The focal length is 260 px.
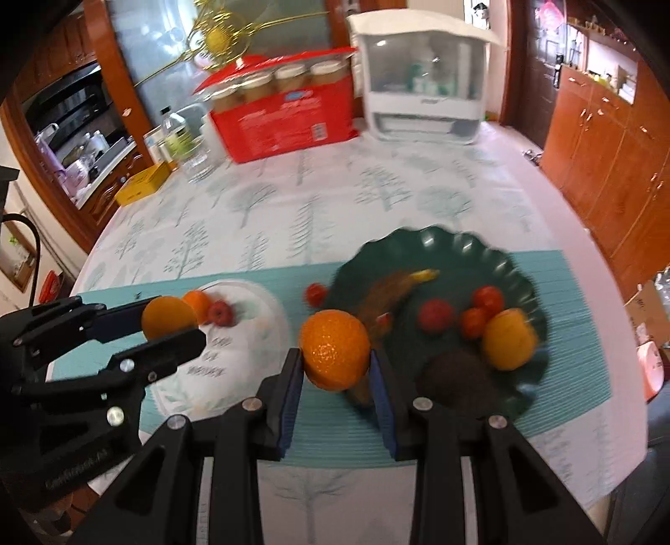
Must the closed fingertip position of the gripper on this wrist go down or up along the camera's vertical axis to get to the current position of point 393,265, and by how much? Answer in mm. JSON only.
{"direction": "up", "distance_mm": 63}

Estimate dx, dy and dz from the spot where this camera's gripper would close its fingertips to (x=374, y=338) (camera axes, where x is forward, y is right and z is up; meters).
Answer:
(0.081, 0.031, -0.006)

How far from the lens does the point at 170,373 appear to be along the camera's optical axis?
0.312 feet

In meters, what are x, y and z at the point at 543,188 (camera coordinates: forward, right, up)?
(0.351, 0.410, 0.197)

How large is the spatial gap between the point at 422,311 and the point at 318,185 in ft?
0.94

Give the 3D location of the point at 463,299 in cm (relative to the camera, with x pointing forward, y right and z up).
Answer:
(25.0, 13.7, -1.2)

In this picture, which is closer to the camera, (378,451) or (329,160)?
(378,451)

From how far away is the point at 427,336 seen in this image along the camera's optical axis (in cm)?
23.7

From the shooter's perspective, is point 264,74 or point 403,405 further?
point 264,74

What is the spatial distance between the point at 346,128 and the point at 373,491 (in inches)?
23.56

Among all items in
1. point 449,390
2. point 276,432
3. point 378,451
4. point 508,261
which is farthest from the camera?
point 508,261

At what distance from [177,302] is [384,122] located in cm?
52.0

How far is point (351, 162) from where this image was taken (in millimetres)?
440

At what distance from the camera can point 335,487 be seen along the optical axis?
17.8 cm

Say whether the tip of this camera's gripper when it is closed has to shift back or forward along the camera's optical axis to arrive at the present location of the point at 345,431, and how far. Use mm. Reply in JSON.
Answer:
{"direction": "forward", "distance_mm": 77}

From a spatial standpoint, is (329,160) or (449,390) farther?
(329,160)

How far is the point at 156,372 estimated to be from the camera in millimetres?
87

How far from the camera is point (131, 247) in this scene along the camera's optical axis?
1.368 ft

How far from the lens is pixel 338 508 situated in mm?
165

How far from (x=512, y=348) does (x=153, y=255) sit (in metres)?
0.54

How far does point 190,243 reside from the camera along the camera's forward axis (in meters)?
0.38

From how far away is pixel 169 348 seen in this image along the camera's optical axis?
10.0 cm

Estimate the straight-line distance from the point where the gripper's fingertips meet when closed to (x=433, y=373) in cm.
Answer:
9.2

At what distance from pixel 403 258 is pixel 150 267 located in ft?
1.35

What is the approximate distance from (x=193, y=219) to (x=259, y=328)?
0.29 meters

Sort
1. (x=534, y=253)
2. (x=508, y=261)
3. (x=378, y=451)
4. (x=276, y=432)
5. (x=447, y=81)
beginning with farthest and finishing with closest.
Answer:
(x=447, y=81) > (x=534, y=253) > (x=508, y=261) > (x=378, y=451) > (x=276, y=432)

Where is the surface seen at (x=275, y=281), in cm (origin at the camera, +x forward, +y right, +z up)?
(30.9, -7.4, 0.9)
